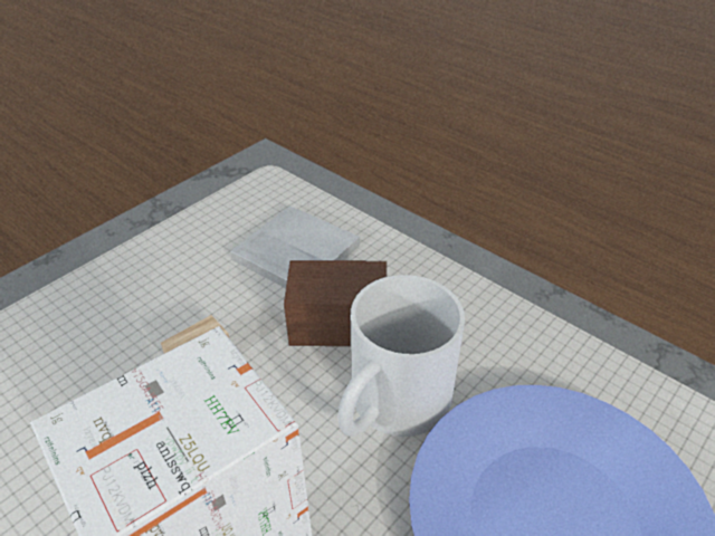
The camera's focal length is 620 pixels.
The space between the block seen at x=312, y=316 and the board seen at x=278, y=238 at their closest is 0.6 centimeters.
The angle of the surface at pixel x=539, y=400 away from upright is 63 degrees.
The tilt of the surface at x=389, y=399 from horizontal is 90 degrees.
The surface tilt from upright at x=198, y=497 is 0 degrees.
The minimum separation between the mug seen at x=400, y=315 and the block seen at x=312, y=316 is 1.0 centimeters.
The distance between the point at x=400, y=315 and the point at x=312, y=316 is 7.2 centimeters.
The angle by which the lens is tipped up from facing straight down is 48 degrees.
